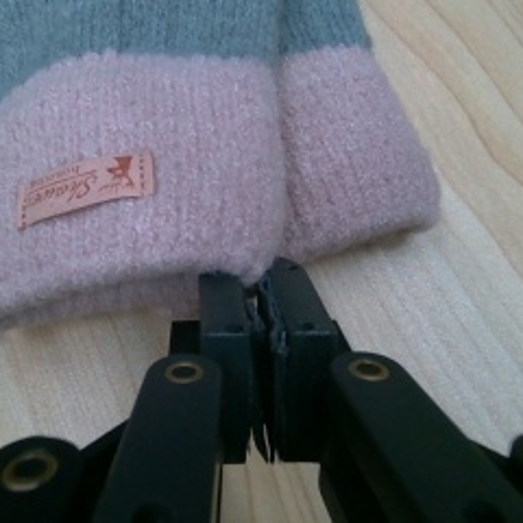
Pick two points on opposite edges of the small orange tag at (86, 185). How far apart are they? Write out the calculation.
Physical span ≈ 2.7 cm
Edges: (19, 203), (154, 167)
Span in pixels = sqrt((154 - 19)^2 + (203 - 167)^2) = 140 px
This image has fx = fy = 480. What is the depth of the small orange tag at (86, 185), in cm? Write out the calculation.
Distance from the camera = focal length * physical span / span in pixels = 480 * 2.7 / 140 = 9.3 cm
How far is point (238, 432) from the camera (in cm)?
7.4
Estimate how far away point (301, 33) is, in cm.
11.8
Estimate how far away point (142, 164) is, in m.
0.089
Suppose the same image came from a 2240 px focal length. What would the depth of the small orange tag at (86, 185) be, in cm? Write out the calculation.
Distance from the camera = focal length * physical span / span in pixels = 2240 * 2.7 / 140 = 43.2 cm
